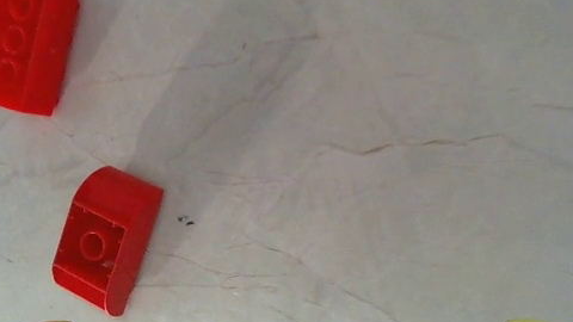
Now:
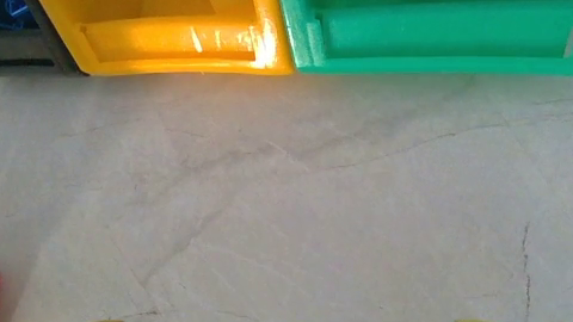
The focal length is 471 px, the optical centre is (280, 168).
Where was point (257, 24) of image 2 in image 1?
out of view
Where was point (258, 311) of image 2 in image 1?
[475, 31]
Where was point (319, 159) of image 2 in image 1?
out of view
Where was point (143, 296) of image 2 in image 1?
[300, 15]
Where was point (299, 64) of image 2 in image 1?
out of view
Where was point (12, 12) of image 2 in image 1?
out of view
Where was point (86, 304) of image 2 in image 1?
[211, 28]
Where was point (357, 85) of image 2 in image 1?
out of view
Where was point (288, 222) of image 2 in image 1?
out of view
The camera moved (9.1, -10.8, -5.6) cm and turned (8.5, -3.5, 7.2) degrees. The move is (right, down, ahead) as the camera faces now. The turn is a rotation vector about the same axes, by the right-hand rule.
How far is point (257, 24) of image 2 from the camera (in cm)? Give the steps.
Same point in image 1: out of view, so can't triangulate
Estimated depth ≈ 19.7 cm
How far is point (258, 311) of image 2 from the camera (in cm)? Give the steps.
Same point in image 1: (475, 31)
Lens distortion: small
Without the rotation = (475, 31) rotated by (-8.5, 3.5, -7.2) degrees = (488, 77)
Disparity in y = 77 - 311 = -234 px
Pixels from centre = 77 - 168 = -91 px
Depth = (focal length · move down - pixels from centre · move ahead) / disparity = (471 · (-10.8) - (-91) · (-5.6)) / (-234) = (-5086.8 - 509.6) / (-234) = -5596.4 / (-234) = 23.9 cm
